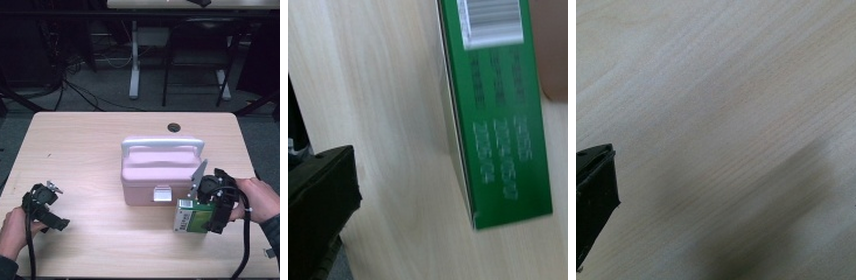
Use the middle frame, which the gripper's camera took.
1. How far into the scene is the spot at pixel (563,248), counting from the camera? Roughly is fine. Reply in plain English.
That's 24 centimeters.
2. Where along the depth axis is the spot at pixel (492,238), counting from the camera? Roughly is fine. Reply in plain English.
I'd estimate 24 centimeters.
3. distance camera the spot at pixel (421,50)
Roughly is fine. Reply in plain English.
It's 22 centimeters away.
